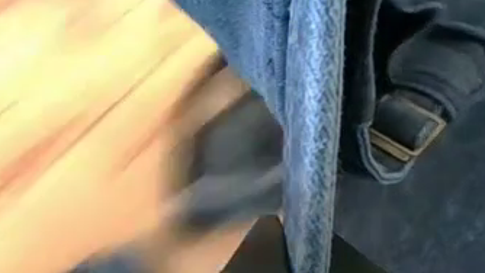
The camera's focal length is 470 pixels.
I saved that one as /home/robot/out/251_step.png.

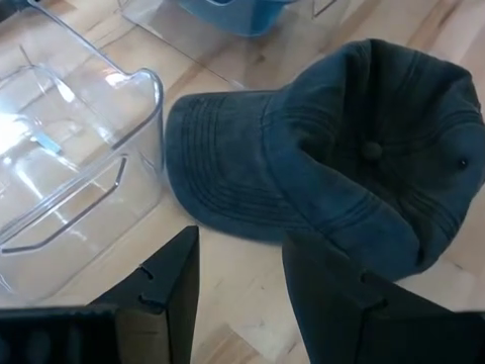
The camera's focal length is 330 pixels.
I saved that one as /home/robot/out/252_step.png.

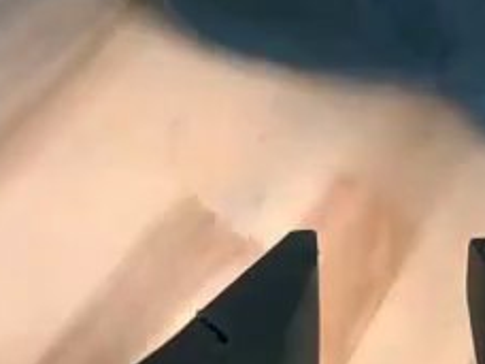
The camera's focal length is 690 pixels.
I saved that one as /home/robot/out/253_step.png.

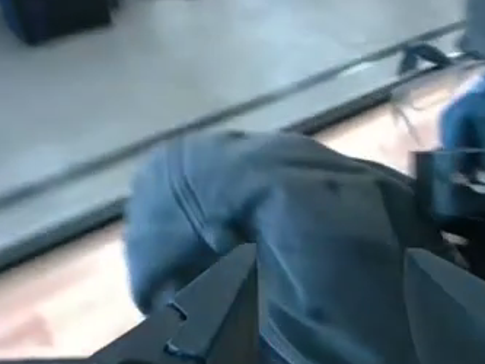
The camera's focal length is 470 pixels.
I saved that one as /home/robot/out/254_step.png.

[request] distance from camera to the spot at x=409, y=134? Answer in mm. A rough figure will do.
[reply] Roughly 580 mm.
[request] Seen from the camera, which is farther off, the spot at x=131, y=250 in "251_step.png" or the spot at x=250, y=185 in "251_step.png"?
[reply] The spot at x=250, y=185 in "251_step.png" lies farther out.
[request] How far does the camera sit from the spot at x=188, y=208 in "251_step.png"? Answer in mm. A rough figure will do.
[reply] 397 mm, roughly.
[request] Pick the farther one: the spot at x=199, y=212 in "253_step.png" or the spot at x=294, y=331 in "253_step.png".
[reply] The spot at x=199, y=212 in "253_step.png" lies farther out.
